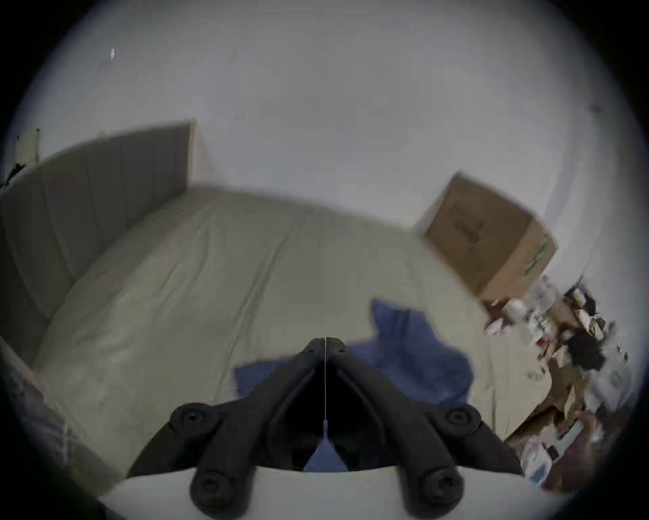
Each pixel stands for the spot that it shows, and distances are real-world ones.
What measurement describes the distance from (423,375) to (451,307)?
12.90 inches

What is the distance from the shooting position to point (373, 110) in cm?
73.7

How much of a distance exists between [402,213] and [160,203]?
1275 millimetres

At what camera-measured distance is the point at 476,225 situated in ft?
2.609

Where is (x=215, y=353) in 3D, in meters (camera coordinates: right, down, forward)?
(-0.194, 0.163, 0.280)

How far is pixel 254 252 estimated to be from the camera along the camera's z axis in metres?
0.522

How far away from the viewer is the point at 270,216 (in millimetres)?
720

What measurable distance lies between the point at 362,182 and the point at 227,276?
2.761ft

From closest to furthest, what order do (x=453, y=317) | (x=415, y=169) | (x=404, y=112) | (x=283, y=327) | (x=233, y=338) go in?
(x=233, y=338)
(x=283, y=327)
(x=453, y=317)
(x=404, y=112)
(x=415, y=169)

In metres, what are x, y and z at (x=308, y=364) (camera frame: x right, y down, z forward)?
(-0.008, 0.050, 0.085)

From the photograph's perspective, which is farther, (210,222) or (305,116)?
(305,116)

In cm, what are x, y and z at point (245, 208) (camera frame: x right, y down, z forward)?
(-32.1, -21.5, 72.4)

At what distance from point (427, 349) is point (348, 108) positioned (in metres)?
1.020

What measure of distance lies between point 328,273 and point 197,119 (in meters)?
1.060

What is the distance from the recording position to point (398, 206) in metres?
1.063

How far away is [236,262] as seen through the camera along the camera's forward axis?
0.470 meters

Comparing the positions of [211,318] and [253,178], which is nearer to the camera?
[211,318]

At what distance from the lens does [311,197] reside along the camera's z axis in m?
1.014

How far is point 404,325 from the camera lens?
1.476 ft

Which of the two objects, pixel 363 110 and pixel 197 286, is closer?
pixel 197 286

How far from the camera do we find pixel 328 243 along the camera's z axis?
664 millimetres

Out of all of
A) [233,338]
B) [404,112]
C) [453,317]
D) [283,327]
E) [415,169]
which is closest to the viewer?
[233,338]

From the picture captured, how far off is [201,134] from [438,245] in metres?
1.523
